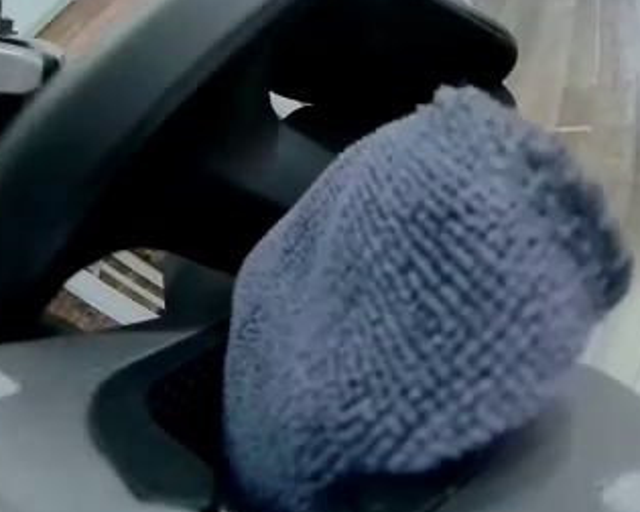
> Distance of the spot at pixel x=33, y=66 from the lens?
About 105 millimetres from the camera.
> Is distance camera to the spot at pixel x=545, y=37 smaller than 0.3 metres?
No.
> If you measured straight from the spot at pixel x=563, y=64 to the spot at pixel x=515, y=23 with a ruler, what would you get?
409 millimetres or so.
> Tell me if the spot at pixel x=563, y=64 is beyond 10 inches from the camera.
Yes.
